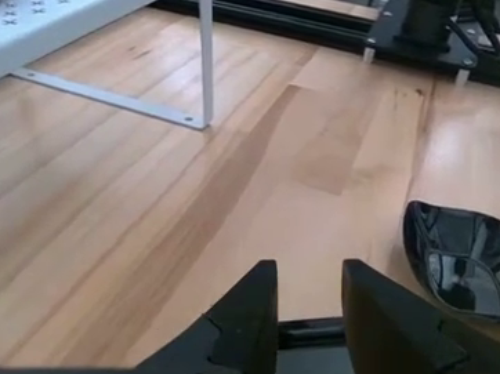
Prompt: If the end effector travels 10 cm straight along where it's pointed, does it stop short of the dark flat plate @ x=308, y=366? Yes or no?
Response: no

